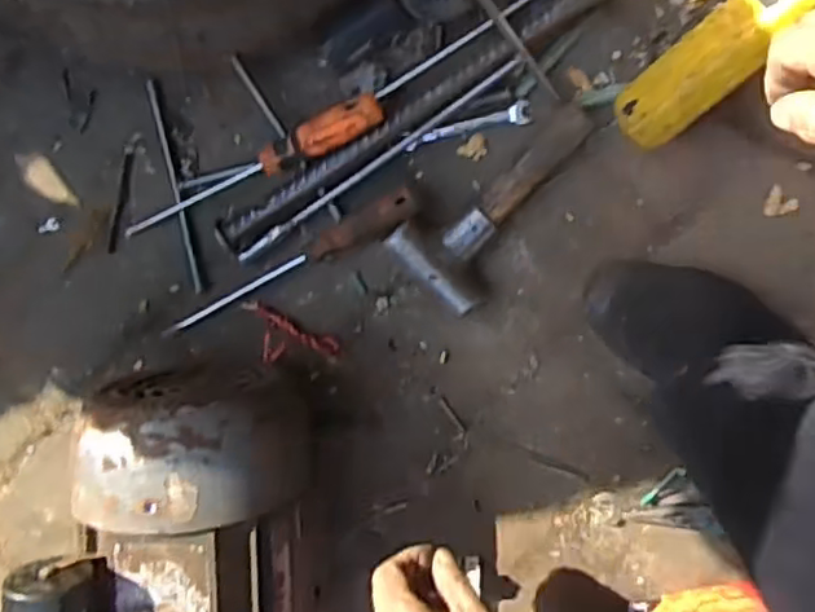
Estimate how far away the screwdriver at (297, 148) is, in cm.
69.9
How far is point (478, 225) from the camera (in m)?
0.68
